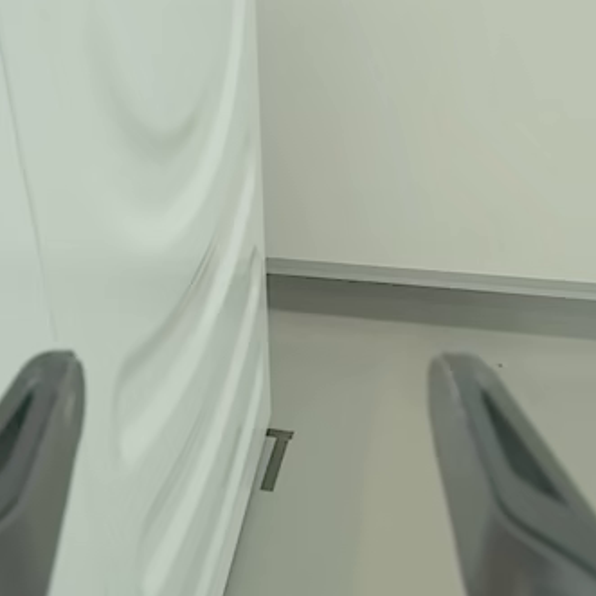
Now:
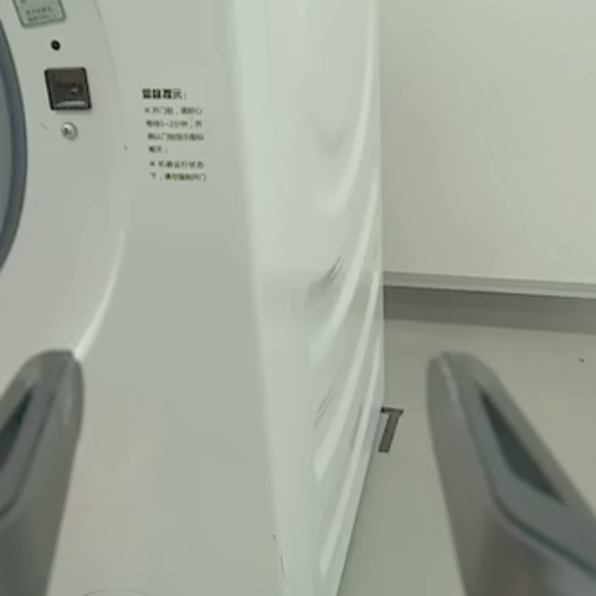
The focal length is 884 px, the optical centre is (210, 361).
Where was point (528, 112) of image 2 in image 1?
[442, 76]
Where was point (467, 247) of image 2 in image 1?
[371, 234]
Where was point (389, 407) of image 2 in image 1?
[278, 428]
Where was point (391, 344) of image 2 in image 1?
[278, 347]
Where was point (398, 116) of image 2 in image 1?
[288, 77]
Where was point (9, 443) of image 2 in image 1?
on the gripper
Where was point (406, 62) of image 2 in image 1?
[296, 10]
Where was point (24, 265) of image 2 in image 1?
out of view
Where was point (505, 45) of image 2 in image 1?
out of view
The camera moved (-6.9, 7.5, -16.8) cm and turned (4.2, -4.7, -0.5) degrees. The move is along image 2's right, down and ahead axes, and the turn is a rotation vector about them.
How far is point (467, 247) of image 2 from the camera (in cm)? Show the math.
In image 1: (371, 234)
Lens distortion: small
Corrected for the turn = (371, 234) rotated by (-4.2, 4.7, 0.5) degrees = (447, 300)
Disparity in y = 300 - 247 = 53 px
Pixels from centre = 300 - 361 = -61 px
Depth = (focal length · move down - pixels from centre · move ahead) / disparity = (884 · 7.5 - (-61) · (-16.8)) / 53 = (6630 - 1024.8) / 53 = 5605.2 / 53 = 105.8 cm
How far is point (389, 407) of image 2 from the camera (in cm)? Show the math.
In image 1: (278, 428)
Lens distortion: small
Corrected for the turn = (278, 428) rotated by (-4.2, 4.7, 0.5) degrees = (352, 496)
Disparity in y = 496 - 407 = 89 px
Pixels from centre = 496 - 361 = 135 px
Depth = (focal length · move down - pixels from centre · move ahead) / disparity = (884 · 7.5 - 135 · (-16.8)) / 89 = (6630 - (-2268)) / 89 = 8898 / 89 = 100.0 cm
